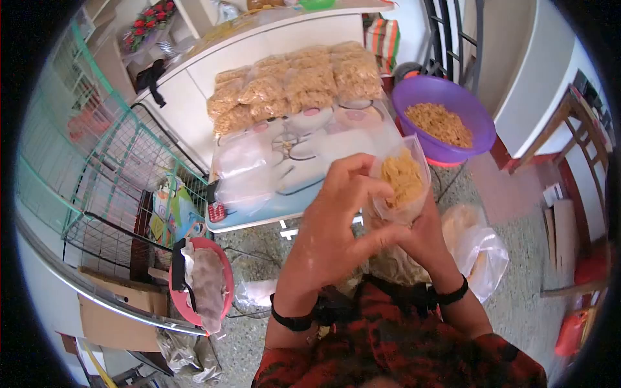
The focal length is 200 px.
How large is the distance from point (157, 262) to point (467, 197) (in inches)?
73.86

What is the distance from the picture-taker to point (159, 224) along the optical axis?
1260 millimetres

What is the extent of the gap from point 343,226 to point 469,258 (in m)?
0.531

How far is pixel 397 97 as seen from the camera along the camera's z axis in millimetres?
530

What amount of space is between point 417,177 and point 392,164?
0.114 feet

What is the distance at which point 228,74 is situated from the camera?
63.5cm

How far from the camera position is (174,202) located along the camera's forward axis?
1.145 meters

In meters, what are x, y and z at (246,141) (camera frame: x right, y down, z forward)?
(-0.205, -0.151, 0.526)

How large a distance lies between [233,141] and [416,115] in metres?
0.623

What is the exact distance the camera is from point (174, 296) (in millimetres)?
513

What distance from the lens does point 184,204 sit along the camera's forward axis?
107.8 centimetres

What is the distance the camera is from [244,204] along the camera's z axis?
0.479 meters

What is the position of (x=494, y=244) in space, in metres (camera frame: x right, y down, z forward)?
(0.576, 0.165, 0.443)

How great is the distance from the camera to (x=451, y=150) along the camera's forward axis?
48.7cm

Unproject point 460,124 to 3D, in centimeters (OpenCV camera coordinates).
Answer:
(51.7, -25.3, 56.0)

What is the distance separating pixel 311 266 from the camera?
17.9 centimetres

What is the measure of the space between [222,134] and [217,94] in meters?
0.150
